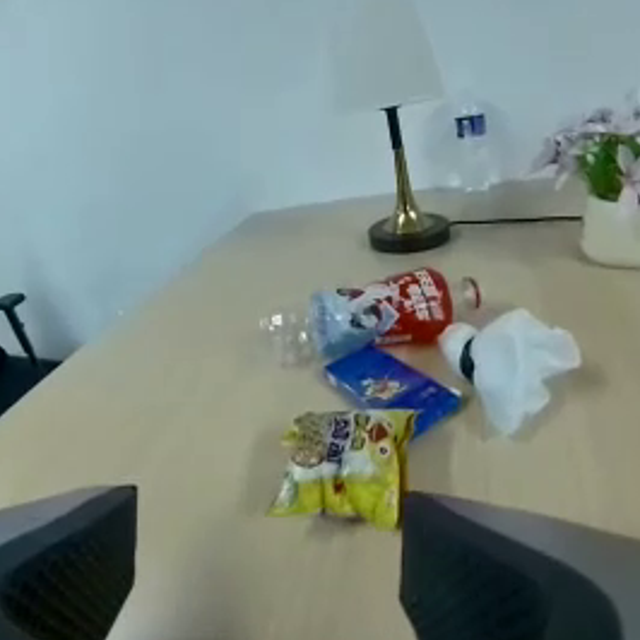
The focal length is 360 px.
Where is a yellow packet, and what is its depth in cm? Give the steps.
Location: (342, 465)
Edges: (289, 457), (406, 472)
Apparent size = sqrt((406 - 289)^2 + (472 - 457)^2) = 118 px
Physical size ≈ 6.5 cm
Distance = focal length * physical size / apparent size = 360 * 6.5 / 118 = 19.8 cm
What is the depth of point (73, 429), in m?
0.351
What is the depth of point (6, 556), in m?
0.048
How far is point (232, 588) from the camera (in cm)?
18.1
